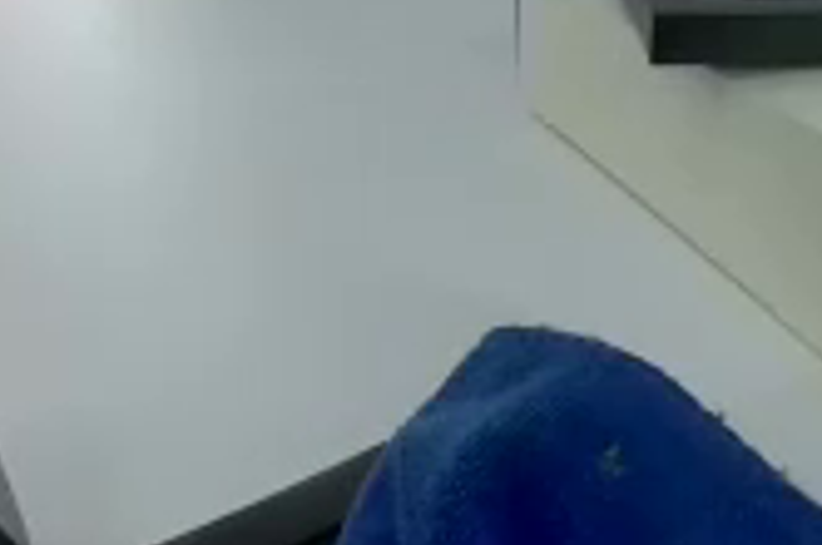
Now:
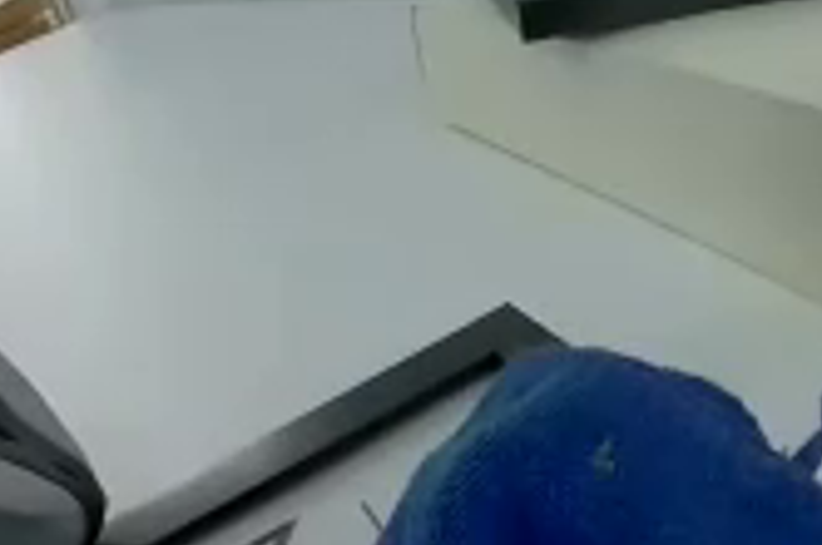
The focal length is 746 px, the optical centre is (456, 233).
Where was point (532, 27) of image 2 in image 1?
[664, 45]
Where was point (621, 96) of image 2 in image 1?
[759, 157]
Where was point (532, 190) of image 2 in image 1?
[625, 228]
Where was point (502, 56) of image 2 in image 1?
[621, 66]
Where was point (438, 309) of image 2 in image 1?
hidden
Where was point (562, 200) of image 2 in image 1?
[658, 249]
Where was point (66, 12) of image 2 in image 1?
out of view
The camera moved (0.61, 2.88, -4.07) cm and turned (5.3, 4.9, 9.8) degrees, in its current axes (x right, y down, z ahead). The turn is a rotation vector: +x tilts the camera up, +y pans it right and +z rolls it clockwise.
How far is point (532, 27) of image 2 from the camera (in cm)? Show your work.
Match in image 1: (664, 45)
Lens distortion: small
With the camera's turn undone = (664, 45) rotated by (-5.3, -4.9, -9.8) degrees = (566, 93)
Parallax in y = 93 - 27 = 66 px
Pixels from centre = 93 - 233 = -140 px
Depth = (focal length * move down - pixels from centre * move ahead) / parallax = (746 * 2.88 - (-140) * (-4.07)) / 66 = (2148.48 - 569.8) / 66 = 1578.68 / 66 = 23.9 cm
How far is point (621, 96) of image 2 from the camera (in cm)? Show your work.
Match in image 1: (759, 157)
Lens distortion: too large to triangulate
Depth by eye ~ 23.2 cm
